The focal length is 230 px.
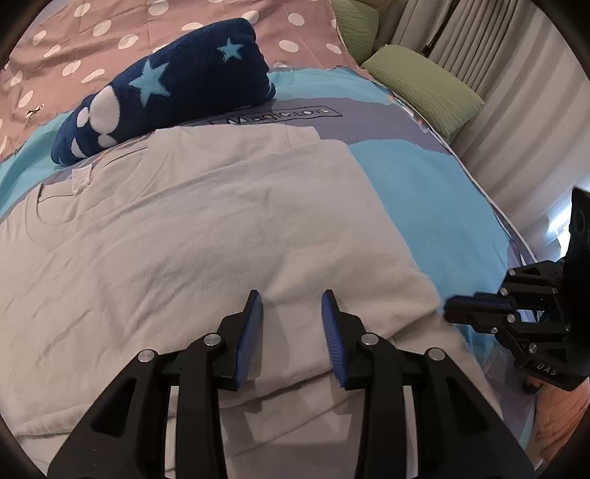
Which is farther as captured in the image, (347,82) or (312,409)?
(347,82)

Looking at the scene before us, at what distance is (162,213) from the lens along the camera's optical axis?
12.6cm

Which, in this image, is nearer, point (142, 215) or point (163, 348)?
point (163, 348)

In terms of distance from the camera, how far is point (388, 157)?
0.757 feet

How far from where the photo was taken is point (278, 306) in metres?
0.115

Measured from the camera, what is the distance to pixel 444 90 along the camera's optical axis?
575 mm

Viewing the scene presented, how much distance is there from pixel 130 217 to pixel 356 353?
148 millimetres

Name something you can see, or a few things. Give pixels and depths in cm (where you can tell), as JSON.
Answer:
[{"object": "navy star-print plush", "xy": [166, 85], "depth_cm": 17.0}, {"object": "pale grey shirt", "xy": [192, 236], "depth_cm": 12.0}, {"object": "pink polka-dot blanket", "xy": [74, 41]}]

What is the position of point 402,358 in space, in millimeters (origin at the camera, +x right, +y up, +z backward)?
(42, -45, -70)

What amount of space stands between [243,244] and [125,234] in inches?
3.07

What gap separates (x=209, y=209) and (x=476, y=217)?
348 millimetres

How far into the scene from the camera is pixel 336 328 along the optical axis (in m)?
0.089

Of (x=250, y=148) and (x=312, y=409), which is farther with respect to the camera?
(x=250, y=148)

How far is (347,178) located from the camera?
161 mm

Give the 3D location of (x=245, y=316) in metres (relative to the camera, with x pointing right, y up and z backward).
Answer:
(-0.020, -0.034, -0.094)

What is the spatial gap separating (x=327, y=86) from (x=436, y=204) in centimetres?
37.8

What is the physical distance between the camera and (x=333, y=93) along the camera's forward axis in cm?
38.2

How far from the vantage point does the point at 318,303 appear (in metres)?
0.118
